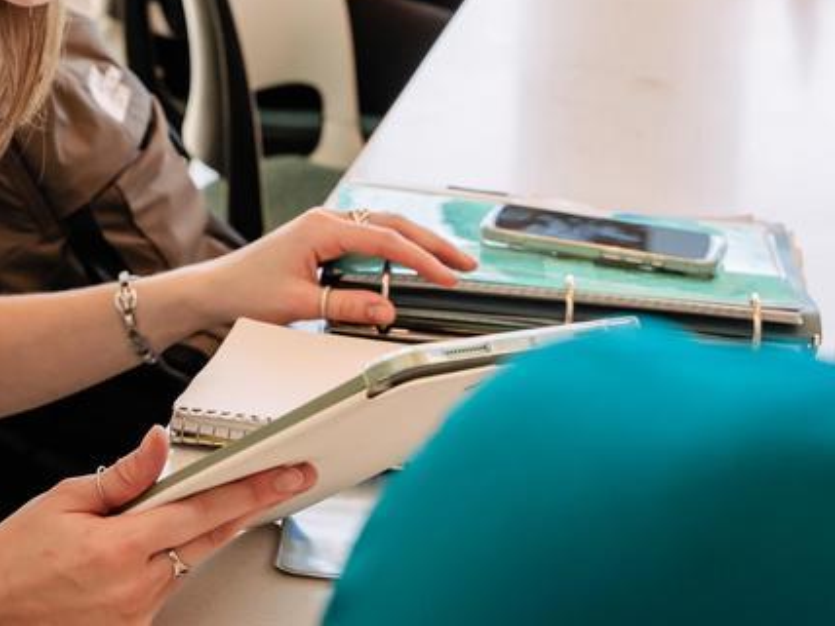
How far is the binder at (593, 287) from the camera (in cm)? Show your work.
Opposite edges: (325, 271), (817, 306)
Real size across the line of sight ≈ 34.3 cm
Size in the image = sqrt((817 - 325)^2 + (306 - 271)^2) = 493 px
Focal length ≈ 2430 px
Distance from the camera = focal length * real size / size in the image = 2430 * 34.3 / 493 = 169.1 cm
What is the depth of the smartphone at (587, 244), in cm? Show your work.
Opposite edges: (483, 224), (722, 255)
Real size across the line of sight ≈ 17.5 cm
Size in the image = sqrt((722 - 483)^2 + (255 - 224)^2) = 241 px
Distance from the camera = focal length * real size / size in the image = 2430 * 17.5 / 241 = 176.5 cm
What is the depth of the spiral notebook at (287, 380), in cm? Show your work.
Opposite edges: (181, 443), (377, 340)
Real size across the line of sight ≈ 14.7 cm
Size in the image = sqrt((377 - 181)^2 + (443 - 340)^2) = 221 px
Distance from the camera = focal length * real size / size in the image = 2430 * 14.7 / 221 = 161.6 cm
